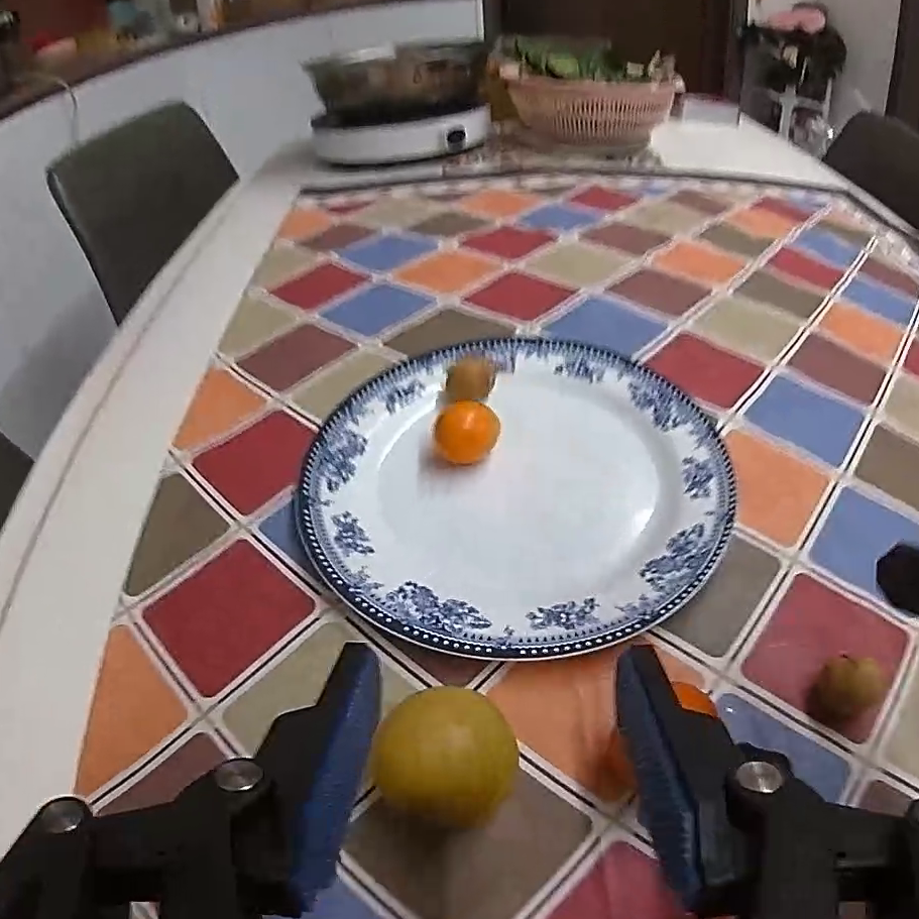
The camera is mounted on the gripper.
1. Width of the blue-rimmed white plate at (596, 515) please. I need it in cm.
21.5 cm.
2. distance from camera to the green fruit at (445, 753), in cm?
18.0 cm.
